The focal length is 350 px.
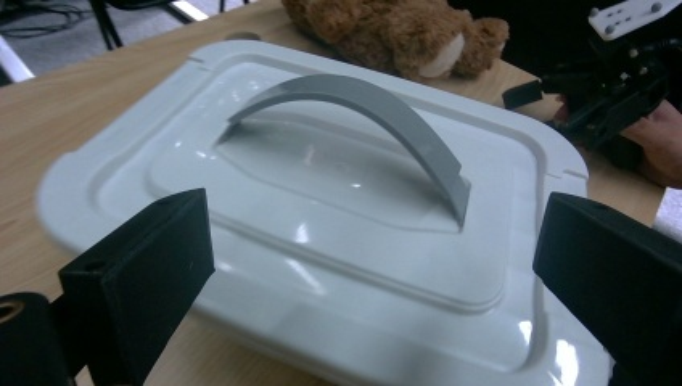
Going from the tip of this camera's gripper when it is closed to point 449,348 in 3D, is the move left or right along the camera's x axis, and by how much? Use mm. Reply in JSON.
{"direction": "right", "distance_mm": 29}

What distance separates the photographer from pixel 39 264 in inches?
10.40

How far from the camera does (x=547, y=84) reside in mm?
383

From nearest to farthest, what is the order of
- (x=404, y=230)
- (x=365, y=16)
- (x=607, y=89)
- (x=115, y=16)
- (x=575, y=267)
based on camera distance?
(x=575, y=267), (x=404, y=230), (x=607, y=89), (x=365, y=16), (x=115, y=16)

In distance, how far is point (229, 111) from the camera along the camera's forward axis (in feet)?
0.630

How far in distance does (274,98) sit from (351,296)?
9.4 cm

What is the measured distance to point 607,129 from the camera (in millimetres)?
304

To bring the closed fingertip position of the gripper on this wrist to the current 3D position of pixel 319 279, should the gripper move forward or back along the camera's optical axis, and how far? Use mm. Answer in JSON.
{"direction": "forward", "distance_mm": 24}

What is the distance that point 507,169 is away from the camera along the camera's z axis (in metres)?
0.188

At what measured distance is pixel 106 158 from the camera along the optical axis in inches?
6.33

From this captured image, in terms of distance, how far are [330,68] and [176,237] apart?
179mm

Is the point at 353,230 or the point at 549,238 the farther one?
the point at 353,230

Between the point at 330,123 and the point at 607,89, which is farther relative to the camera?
the point at 607,89

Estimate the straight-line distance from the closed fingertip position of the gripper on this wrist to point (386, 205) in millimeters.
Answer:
49

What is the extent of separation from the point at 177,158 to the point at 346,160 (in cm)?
8.2

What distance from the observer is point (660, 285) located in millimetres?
61

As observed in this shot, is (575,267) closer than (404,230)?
Yes

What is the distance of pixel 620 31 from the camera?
0.281m

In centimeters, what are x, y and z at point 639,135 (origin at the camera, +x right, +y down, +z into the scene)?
(28.1, -5.4, 32.6)

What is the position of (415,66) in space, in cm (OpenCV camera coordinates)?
(7.0, -11.9, 32.6)

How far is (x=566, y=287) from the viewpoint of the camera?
81mm

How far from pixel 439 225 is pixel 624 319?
3.52 inches

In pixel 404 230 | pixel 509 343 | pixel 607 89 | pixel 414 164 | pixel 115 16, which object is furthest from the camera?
pixel 115 16

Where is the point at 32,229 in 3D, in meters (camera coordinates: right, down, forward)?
(-0.251, 0.029, 0.282)

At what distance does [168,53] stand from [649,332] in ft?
1.702

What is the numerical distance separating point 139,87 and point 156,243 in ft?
1.354

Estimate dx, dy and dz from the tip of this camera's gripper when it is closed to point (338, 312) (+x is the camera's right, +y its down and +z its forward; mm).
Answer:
(-11, 37, 16)
